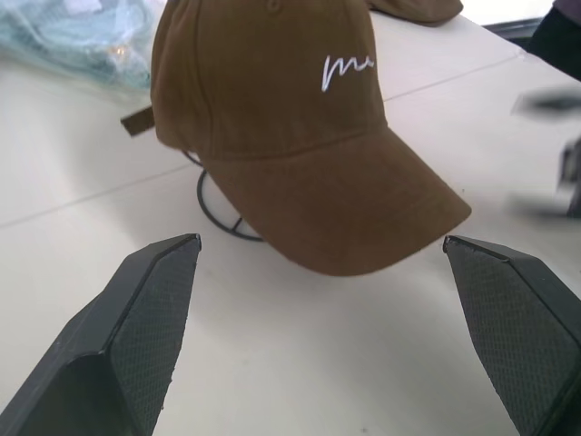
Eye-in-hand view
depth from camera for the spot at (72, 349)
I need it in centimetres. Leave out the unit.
5.6
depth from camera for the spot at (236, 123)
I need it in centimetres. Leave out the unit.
21.6
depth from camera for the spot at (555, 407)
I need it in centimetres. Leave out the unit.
6.3
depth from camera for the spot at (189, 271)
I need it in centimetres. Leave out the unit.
9.6
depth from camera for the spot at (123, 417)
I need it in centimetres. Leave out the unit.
6.3
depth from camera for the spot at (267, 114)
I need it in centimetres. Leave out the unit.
21.4
